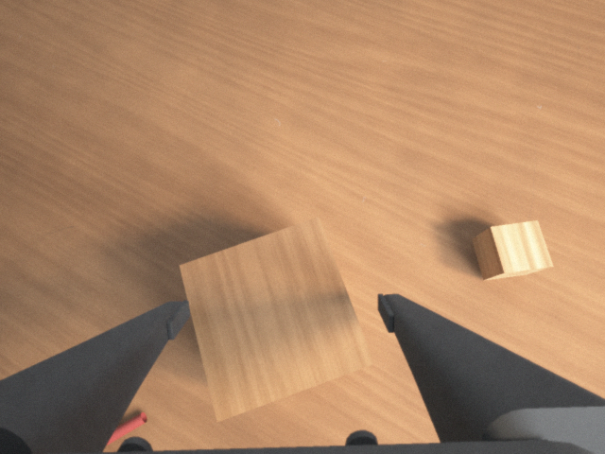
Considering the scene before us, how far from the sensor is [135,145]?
233 millimetres

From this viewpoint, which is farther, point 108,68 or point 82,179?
point 108,68

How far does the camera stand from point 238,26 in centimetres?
25.7

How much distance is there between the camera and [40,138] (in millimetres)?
239

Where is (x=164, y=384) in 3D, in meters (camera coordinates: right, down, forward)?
(-0.074, 0.084, 0.189)

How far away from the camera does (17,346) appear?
19.9 centimetres

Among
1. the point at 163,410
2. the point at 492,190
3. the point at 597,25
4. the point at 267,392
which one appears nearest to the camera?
the point at 267,392

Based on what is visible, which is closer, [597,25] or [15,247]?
[15,247]

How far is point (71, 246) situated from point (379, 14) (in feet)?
0.843

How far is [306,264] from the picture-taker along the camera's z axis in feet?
0.465

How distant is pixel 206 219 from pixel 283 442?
0.418 ft

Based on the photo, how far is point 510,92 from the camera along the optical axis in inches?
8.99

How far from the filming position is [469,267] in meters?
0.197

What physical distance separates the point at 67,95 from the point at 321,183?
0.191 meters

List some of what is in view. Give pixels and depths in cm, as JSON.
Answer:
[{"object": "block", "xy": [272, 319], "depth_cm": 13.6}, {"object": "cube", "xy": [511, 251], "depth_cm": 17.5}]

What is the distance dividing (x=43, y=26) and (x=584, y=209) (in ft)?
1.279

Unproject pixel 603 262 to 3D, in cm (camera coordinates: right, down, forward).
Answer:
(16.5, 1.9, 19.4)

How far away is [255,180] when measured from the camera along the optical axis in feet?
0.724
